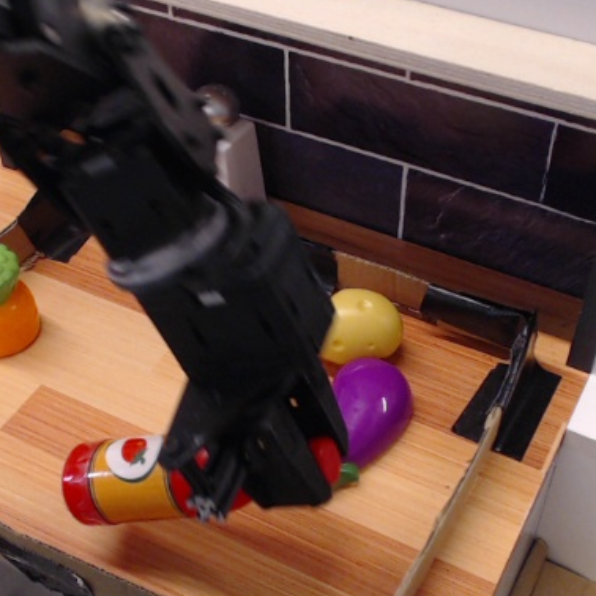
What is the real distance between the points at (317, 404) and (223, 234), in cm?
8.3
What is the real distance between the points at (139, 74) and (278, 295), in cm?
7.1
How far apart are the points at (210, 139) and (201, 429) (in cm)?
8.7
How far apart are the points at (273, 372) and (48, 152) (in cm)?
9.3
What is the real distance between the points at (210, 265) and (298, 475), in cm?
8.3
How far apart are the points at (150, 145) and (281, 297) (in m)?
0.056
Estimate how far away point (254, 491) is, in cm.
33.3
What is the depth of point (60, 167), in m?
0.283
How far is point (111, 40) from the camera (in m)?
0.240
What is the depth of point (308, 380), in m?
0.329
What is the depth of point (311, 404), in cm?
33.7
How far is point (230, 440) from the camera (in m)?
0.306
